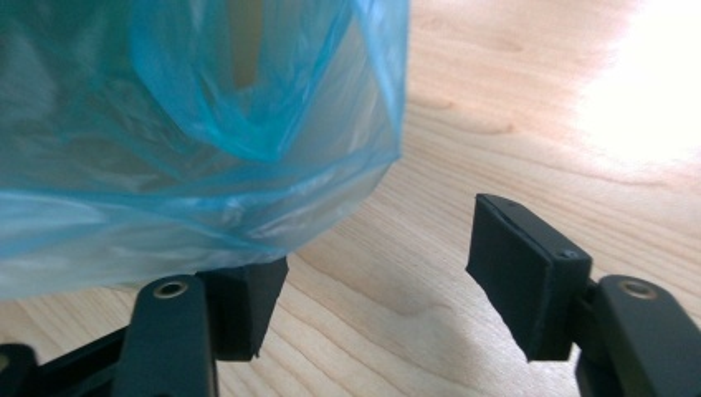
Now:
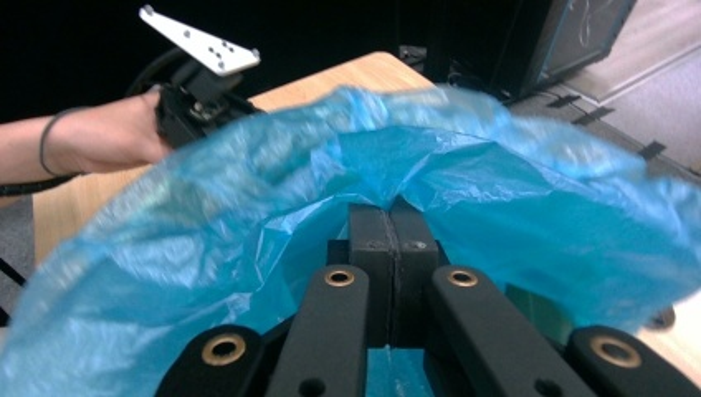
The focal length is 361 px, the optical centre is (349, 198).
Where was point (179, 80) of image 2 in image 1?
out of view
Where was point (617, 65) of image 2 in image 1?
out of view
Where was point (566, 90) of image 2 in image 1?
out of view
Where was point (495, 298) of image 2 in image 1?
on the gripper
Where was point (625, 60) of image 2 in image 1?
out of view
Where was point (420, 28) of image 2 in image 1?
out of view
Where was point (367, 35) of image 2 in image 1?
out of view
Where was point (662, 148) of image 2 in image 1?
out of view
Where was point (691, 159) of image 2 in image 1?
out of view
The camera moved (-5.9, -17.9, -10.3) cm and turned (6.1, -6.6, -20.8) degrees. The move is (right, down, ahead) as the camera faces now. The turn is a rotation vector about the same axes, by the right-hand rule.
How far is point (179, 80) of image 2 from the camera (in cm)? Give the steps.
Same point in image 1: out of view, so can't triangulate
Estimated depth ≈ 29.1 cm
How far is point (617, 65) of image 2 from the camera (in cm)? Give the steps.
Same point in image 1: out of view, so can't triangulate
Estimated depth ≈ 175.6 cm
